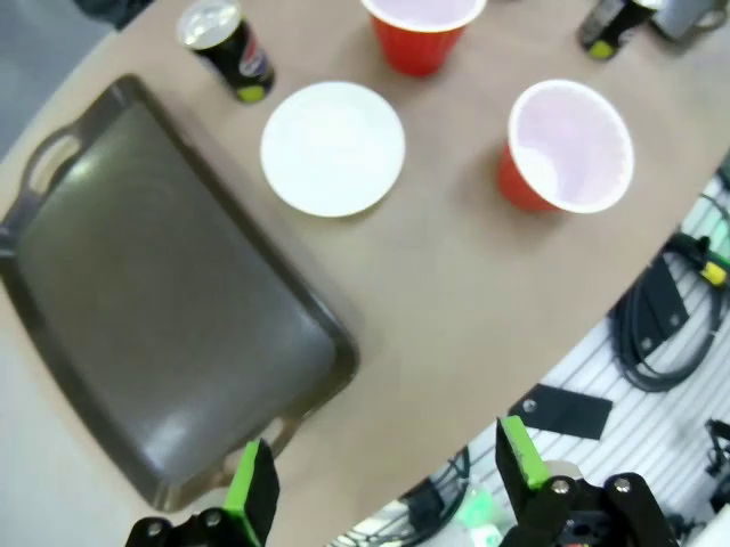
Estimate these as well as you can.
How much distance separates the camera from pixel (128, 124)? Round it. Answer: 34 centimeters.
distance from camera to pixel (383, 388)? Round it. Answer: 36 centimeters.
Quick one: depth of pixel (33, 320)? Round it. Answer: 34 centimeters.
i need the depth for pixel (22, 176)
Round it. Answer: 33 centimeters.
How far is pixel (510, 353) from me, looking through this camera? Round it. Answer: 37 centimeters.
How much distance separates the camera from pixel (159, 117)? Round it. Answer: 34 centimeters.
